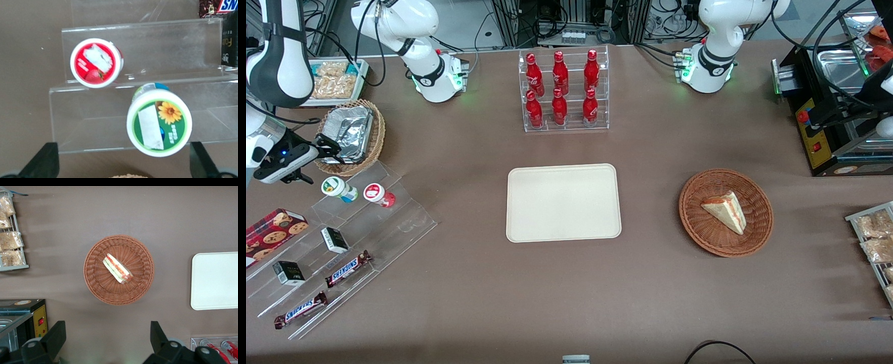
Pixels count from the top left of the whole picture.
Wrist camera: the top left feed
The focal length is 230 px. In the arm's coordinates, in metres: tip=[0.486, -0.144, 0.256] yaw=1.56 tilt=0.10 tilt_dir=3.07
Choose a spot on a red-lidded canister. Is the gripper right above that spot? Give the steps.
Red-lidded canister: at (96, 61)
Spot straight below the gripper: (127, 130)
Error right in the picture ≈ -0.036 m
Error up in the picture ≈ 0.058 m
Picture right, in the arm's axes = (cos(yaw), sin(yaw)) = (cos(1.56), sin(1.56)) = (0.011, 1.000)
Picture up, in the arm's axes = (-sin(yaw), cos(yaw)) = (-1.000, 0.011)
Move = error right * picture right + error up * picture up = -0.036 * (0.011, 1.000) + 0.058 * (-1.000, 0.011) = (-0.058, -0.035) m
Target = tip + move = (0.486, -0.144) + (-0.058, -0.035) = (0.428, -0.179) m
Distance to move = sqrt((-0.058)^2 + (-0.035)^2) = 0.068 m
Lined up (within 0.02 m)? 0.068 >= 0.02, so no
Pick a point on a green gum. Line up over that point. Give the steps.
Green gum: at (160, 122)
Spot straight below the gripper: (127, 130)
Error right in the picture ≈ 0.027 m
Error up in the picture ≈ 0.006 m
Picture right, in the arm's axes = (cos(yaw), sin(yaw)) = (cos(1.56), sin(1.56)) = (0.011, 1.000)
Picture up, in the arm's axes = (-sin(yaw), cos(yaw)) = (-1.000, 0.011)
Move = error right * picture right + error up * picture up = 0.027 * (0.011, 1.000) + 0.006 * (-1.000, 0.011) = (-0.006, 0.027) m
Target = tip + move = (0.486, -0.144) + (-0.006, 0.027) = (0.480, -0.117) m
Distance to move = sqrt((-0.006)^2 + 0.027^2) = 0.028 m
Lined up before moving (within 0.02 m)? 0.028 >= 0.02, so no
